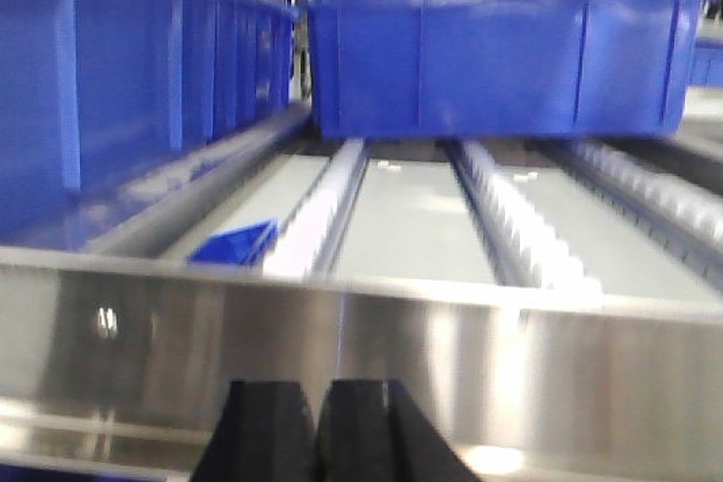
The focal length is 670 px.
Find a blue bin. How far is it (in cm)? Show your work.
Location: (475, 62)
Endpoints: (312, 65), (689, 59)
Apparent size = √((689 - 312)² + (65 - 59)²) = 377 px
Real size ≈ 42.1 cm
Depth = focal length · real size / apparent size = 670 · 42.1 / 377 = 74.8 cm
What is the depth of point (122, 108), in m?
0.463
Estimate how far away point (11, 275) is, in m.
0.268
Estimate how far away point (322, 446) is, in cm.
9.4
